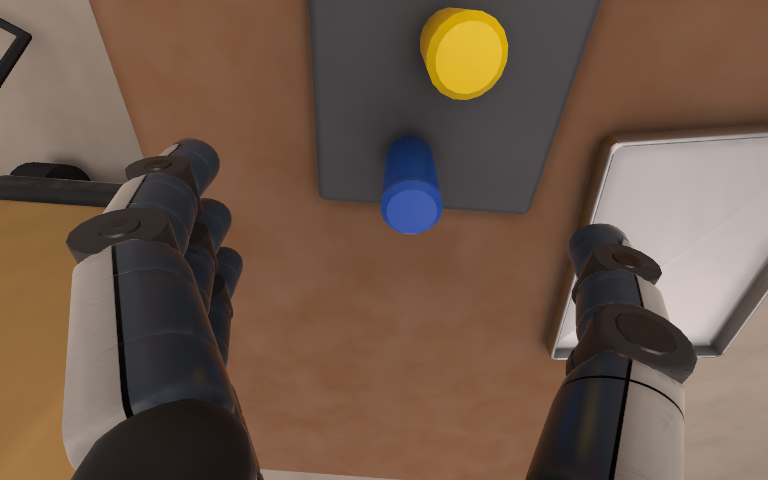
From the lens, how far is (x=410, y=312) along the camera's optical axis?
0.276 metres

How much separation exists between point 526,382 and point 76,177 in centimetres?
136.1

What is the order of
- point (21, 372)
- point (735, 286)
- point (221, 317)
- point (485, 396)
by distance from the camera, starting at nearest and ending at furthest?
point (221, 317) → point (735, 286) → point (485, 396) → point (21, 372)

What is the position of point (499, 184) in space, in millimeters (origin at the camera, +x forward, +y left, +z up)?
(200, -67, 32)

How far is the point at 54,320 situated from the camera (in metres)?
0.593

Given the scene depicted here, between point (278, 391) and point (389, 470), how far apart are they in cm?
20.0

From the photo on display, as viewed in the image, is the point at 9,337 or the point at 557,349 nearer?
the point at 557,349

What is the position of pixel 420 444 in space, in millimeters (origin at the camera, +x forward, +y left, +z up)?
(396, -42, -234)

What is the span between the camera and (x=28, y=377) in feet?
1.662

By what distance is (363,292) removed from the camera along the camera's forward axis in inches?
10.47

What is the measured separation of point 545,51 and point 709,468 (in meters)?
2.973

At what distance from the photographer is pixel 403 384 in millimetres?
332

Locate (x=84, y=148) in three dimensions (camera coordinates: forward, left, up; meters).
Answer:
(1.066, 0.921, 0.281)

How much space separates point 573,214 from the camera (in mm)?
220

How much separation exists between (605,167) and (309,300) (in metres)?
0.216

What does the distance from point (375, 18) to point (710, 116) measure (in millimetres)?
182

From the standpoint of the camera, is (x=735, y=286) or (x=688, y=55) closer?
(x=688, y=55)

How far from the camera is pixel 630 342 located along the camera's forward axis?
0.080m

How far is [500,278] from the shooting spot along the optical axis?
0.827ft

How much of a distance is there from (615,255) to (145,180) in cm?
13.8

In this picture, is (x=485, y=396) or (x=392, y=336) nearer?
(x=392, y=336)

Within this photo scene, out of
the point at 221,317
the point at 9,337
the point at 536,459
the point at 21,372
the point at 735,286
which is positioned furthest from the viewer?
the point at 9,337

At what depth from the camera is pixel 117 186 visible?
3.123 feet
